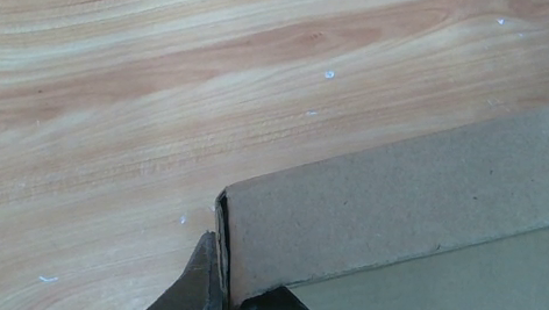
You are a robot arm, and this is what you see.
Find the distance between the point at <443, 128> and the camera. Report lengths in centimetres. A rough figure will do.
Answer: Roughly 19 centimetres
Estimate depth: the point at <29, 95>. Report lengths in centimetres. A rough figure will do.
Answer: Roughly 18 centimetres
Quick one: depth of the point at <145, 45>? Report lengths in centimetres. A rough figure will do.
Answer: Roughly 19 centimetres
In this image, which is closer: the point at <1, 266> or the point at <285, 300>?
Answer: The point at <285, 300>
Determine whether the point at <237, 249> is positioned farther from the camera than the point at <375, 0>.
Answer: Nope
